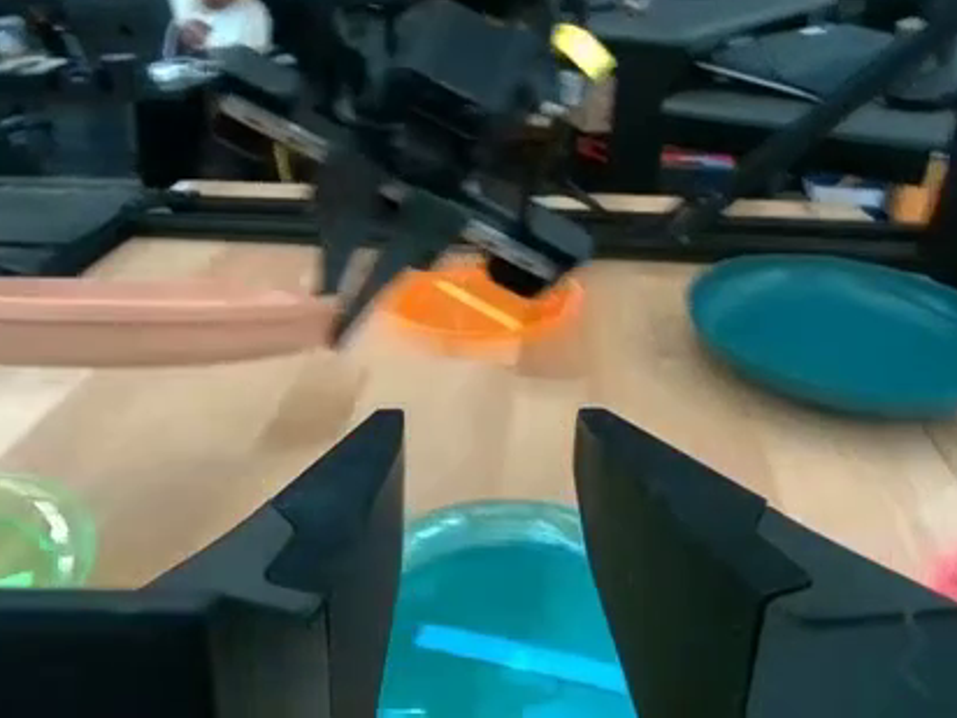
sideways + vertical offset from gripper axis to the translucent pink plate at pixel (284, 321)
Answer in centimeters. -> Left 6.5 cm; down 5.4 cm
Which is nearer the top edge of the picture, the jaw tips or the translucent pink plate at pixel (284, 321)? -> The translucent pink plate at pixel (284, 321)
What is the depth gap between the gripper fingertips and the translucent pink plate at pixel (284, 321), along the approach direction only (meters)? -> 0.187 m
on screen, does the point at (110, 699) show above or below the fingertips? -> Below
